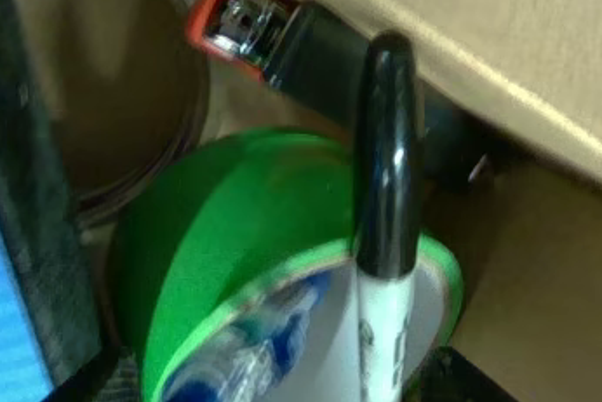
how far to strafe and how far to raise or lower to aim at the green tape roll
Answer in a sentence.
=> You point straight at the green tape roll after moving 10 mm left and 6 mm up.
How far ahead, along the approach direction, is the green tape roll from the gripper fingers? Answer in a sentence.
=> Measured along the approach axis, the fingertips are short of the green tape roll by 38 mm.
